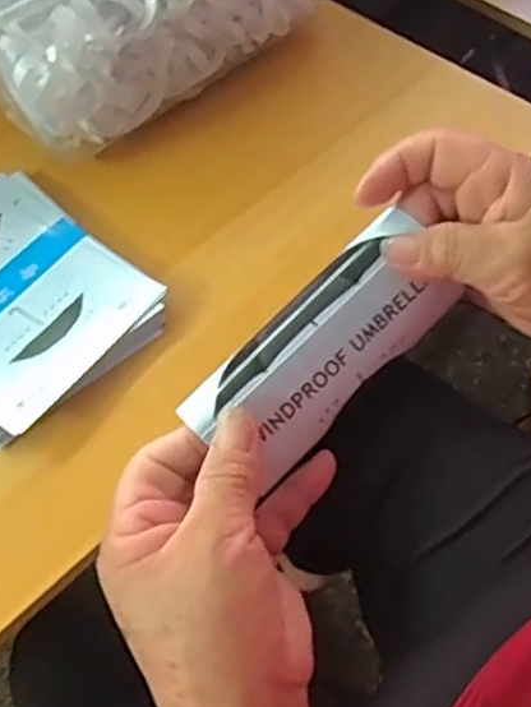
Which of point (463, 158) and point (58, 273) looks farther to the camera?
point (58, 273)

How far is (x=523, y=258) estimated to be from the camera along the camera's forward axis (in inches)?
10.26

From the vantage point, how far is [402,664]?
43.1cm

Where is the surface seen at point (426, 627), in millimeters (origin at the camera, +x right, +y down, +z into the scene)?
(97, 162, 439)

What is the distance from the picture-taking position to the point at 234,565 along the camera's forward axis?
244 mm

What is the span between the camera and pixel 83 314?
482mm

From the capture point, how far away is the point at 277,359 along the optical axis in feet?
0.935

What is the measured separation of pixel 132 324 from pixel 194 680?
272 millimetres

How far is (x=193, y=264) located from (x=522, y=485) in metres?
0.257

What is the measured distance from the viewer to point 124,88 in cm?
54.5

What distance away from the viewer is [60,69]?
50.0cm

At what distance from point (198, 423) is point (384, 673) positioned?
23.6 cm

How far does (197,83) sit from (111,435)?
0.939 feet

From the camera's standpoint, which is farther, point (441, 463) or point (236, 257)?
point (236, 257)

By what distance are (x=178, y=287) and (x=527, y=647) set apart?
297mm

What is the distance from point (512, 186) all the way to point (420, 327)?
0.066m

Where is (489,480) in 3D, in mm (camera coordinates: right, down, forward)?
(141, 79, 451)

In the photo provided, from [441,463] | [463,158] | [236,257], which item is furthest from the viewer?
[236,257]

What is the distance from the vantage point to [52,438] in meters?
0.455

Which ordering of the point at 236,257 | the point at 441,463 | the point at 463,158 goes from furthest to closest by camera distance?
the point at 236,257, the point at 441,463, the point at 463,158

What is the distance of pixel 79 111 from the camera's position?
541 mm

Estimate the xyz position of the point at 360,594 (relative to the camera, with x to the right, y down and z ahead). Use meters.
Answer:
(0.059, 0.143, 0.447)
